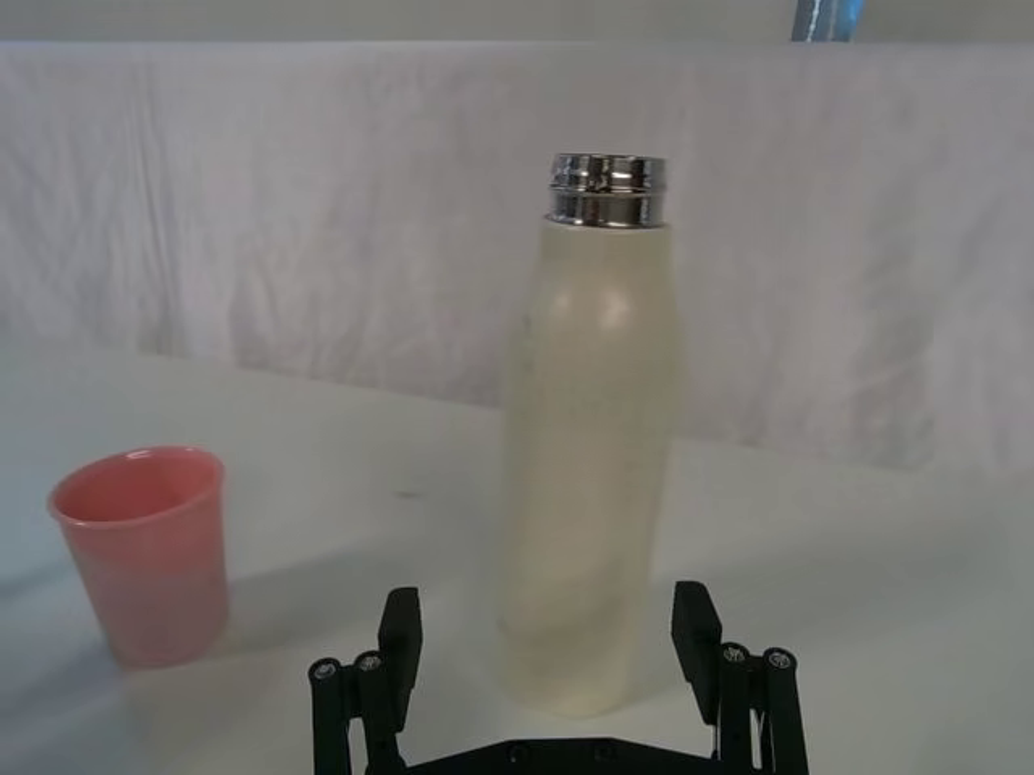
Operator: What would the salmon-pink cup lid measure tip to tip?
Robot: I make the salmon-pink cup lid about 10 centimeters.
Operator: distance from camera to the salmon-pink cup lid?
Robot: Roughly 26 centimeters.
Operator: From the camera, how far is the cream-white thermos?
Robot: 22 centimeters.
